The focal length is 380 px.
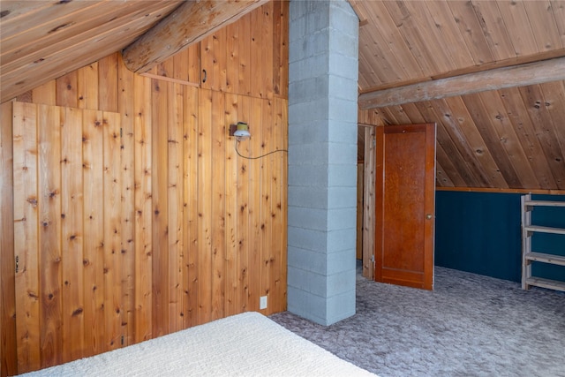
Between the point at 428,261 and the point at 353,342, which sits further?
the point at 428,261

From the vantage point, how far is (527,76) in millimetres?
3375

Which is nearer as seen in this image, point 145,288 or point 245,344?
point 245,344

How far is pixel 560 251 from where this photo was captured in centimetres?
450

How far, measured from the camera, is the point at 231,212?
335cm

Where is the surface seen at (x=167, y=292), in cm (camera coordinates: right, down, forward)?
(-90, 82, 297)

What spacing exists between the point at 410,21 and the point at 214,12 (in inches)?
94.9

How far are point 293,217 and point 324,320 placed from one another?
972 mm

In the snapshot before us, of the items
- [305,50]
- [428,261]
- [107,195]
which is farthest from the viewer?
[428,261]

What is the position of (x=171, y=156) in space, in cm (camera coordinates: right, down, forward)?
(-87, -25, 298)

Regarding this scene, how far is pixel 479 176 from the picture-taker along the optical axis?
4.97 m

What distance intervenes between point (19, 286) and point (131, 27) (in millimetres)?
1693

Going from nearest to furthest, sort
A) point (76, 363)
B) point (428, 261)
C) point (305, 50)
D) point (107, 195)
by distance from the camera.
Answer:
point (76, 363) < point (107, 195) < point (305, 50) < point (428, 261)

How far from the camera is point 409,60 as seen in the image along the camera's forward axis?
13.0ft

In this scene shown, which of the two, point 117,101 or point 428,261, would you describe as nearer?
point 117,101

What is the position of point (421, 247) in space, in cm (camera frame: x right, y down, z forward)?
(167, 71, 457)

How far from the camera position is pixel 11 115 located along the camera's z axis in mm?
2291

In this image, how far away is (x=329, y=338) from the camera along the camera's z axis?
3.09 metres

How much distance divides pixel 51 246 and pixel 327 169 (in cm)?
214

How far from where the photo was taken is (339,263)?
344cm

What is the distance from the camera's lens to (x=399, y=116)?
473cm

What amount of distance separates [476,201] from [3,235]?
5.24 metres

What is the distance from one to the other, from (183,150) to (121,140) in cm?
48
